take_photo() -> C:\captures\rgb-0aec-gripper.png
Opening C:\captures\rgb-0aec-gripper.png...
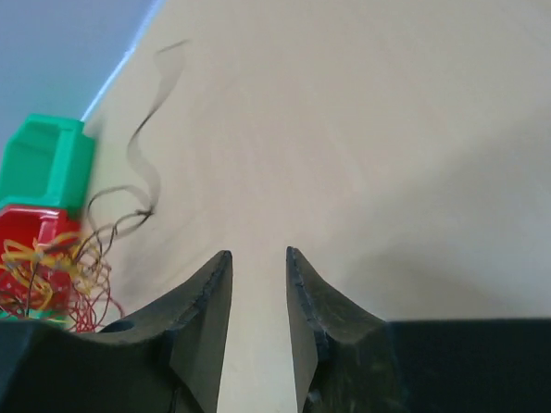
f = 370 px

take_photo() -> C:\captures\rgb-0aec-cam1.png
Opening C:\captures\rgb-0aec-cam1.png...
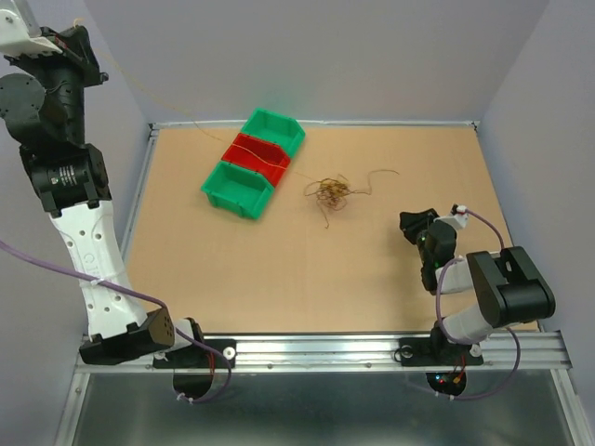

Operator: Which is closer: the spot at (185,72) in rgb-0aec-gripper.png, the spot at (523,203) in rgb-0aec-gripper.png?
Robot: the spot at (523,203) in rgb-0aec-gripper.png
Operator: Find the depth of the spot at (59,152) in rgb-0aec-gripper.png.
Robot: 46.7 cm
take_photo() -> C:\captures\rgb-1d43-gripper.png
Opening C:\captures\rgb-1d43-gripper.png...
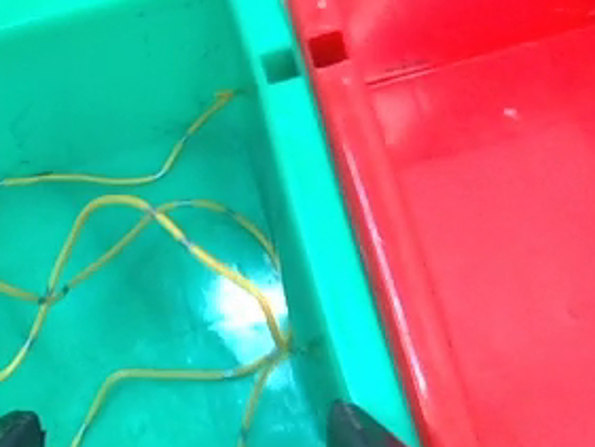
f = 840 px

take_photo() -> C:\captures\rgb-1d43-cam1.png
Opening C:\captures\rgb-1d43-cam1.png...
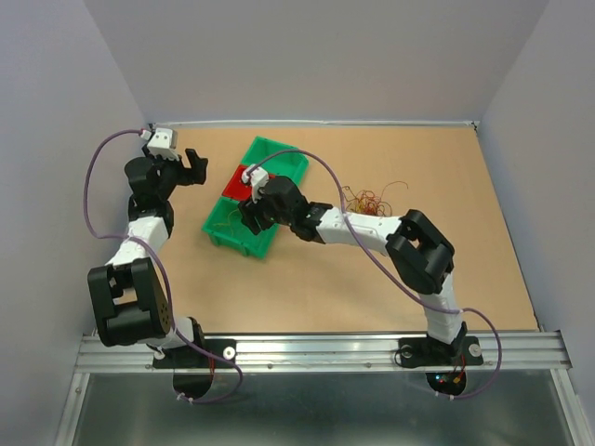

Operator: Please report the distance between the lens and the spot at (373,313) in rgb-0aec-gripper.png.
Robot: 16.8 cm
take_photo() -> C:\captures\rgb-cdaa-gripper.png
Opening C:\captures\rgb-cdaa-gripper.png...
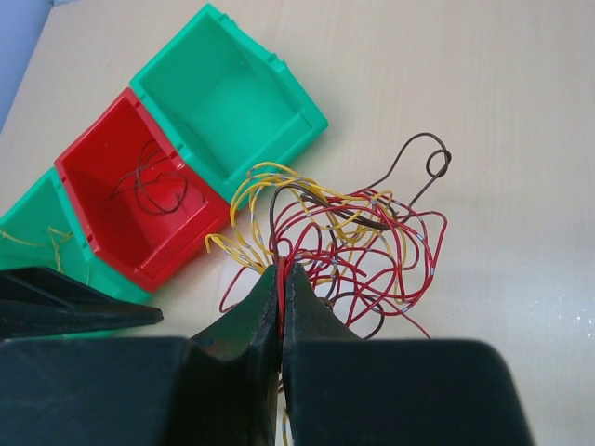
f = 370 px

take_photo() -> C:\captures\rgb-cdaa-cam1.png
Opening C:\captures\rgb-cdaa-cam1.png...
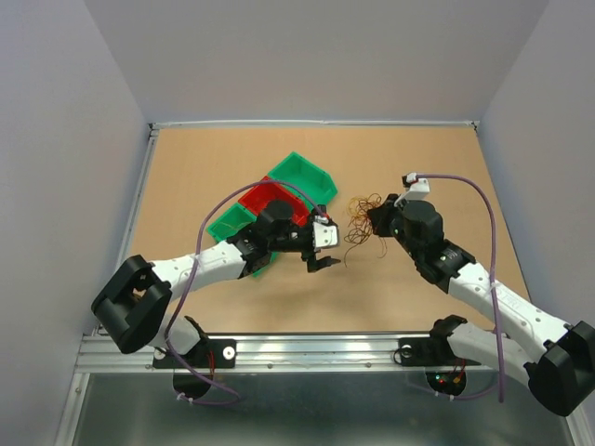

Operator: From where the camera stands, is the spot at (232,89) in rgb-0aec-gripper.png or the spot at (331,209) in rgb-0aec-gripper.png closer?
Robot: the spot at (331,209) in rgb-0aec-gripper.png
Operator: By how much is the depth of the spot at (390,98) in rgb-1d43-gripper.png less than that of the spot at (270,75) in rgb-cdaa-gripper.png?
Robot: 10.0 cm
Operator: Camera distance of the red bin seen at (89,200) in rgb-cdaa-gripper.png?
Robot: 38.2 cm
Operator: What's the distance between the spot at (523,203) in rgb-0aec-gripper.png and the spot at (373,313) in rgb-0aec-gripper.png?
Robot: 7.6 cm
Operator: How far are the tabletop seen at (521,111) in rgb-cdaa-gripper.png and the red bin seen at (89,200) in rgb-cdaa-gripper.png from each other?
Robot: 42.0 cm
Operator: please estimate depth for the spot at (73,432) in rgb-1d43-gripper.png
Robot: 22.5 cm
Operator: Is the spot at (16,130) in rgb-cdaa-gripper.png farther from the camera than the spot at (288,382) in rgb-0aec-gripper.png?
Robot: yep
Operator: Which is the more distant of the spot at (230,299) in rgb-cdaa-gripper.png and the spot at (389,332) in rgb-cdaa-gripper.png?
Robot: the spot at (230,299) in rgb-cdaa-gripper.png
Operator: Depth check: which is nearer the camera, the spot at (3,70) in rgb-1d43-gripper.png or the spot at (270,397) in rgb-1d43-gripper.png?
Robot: the spot at (3,70) in rgb-1d43-gripper.png
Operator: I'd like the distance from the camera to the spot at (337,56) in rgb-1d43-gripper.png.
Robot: 17.5 cm
